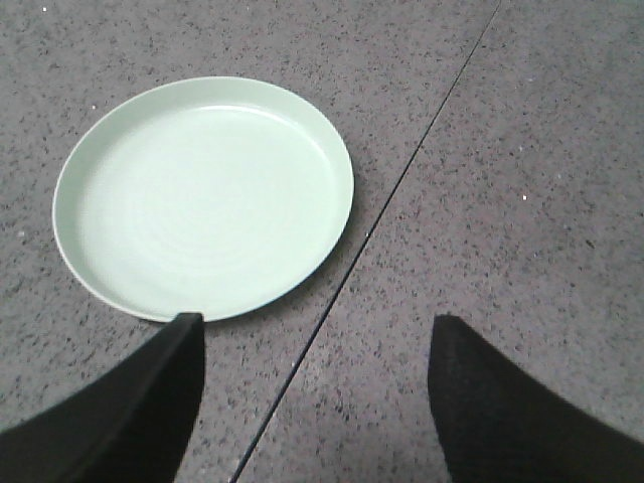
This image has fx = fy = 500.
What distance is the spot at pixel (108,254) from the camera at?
0.298 m.
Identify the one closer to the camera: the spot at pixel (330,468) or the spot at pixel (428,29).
The spot at pixel (330,468).
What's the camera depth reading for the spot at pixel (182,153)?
0.343 m.
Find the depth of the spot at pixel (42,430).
0.069 m.
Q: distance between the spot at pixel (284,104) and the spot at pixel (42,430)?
0.308 m.
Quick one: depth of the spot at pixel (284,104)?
0.355 m.
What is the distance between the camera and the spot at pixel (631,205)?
0.333 m.
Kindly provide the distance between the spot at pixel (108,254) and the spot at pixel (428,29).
0.312 m.
